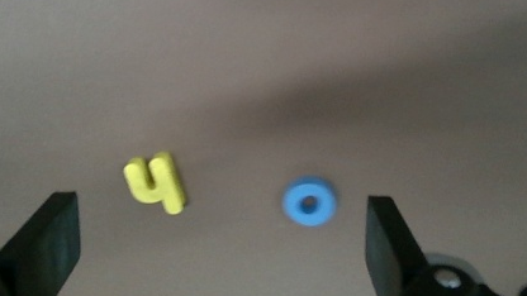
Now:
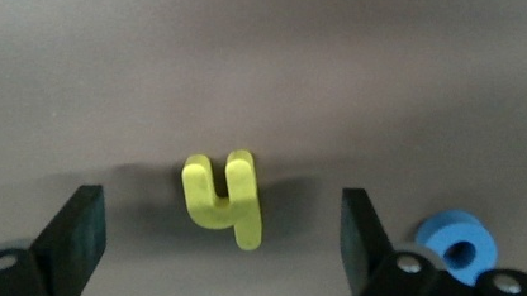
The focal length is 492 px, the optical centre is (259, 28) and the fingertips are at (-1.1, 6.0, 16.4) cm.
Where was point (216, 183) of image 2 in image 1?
[147, 173]
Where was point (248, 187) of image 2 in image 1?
[167, 175]
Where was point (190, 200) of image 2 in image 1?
[132, 186]
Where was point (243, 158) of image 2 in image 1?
[162, 157]
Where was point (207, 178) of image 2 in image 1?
[140, 172]
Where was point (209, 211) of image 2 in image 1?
[145, 192]
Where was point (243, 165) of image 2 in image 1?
[161, 161]
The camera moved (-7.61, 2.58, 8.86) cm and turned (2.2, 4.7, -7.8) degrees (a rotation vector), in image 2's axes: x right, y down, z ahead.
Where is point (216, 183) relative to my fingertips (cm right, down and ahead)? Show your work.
Same point in image 1: (147, 173)
Lens distortion: small
Corrected for the turn = (147, 173) rotated by (-2.2, -4.7, 7.8) degrees = (81, 177)
Shift in x = 81 - 216 = -135 px
Pixels from centre = 81 - 259 = -178 px
Depth = (focal length * move right - pixels from centre * move ahead) / shift = (492 * (-7.61) - (-178) * 8.86) / (-135) = (-3744.12 - (-1577.08)) / (-135) = -2167.04 / (-135) = 16.1 cm
Right of the camera = (x - centre x) * depth / focal length = (216 - 259) * 16.1 / 492 = -1.4 cm
Down from the camera = (y - centre y) * depth / focal length = (183 - 28) * 16.1 / 492 = 5.1 cm
From the fingertips = (right, down, depth) - fingertips = (-1.4, 5.1, 16.1) - (-1.1, 6.0, 16.4) = (-0.3, -0.9, -0.3) cm
Between the fingers? yes
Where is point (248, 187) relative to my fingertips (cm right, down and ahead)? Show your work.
Same point in image 1: (167, 175)
Lens distortion: small
Corrected for the turn = (167, 175) rotated by (-2.2, -4.7, 7.8) degrees = (102, 182)
Shift in x = 102 - 248 = -146 px
Pixels from centre = 102 - 259 = -157 px
Depth = (focal length * move right - pixels from centre * move ahead) / shift = (492 * (-7.61) - (-157) * 8.86) / (-146) = (-3744.12 - (-1391.02)) / (-146) = -2353.1 / (-146) = 16.1 cm
Right of the camera = (x - centre x) * depth / focal length = (248 - 259) * 16.1 / 492 = -0.4 cm
Down from the camera = (y - centre y) * depth / focal length = (187 - 28) * 16.1 / 492 = 5.2 cm
From the fingertips = (right, down, depth) - fingertips = (-0.4, 5.2, 16.1) - (-1.1, 6.0, 16.4) = (0.7, -0.8, -0.3) cm
Between the fingers? yes
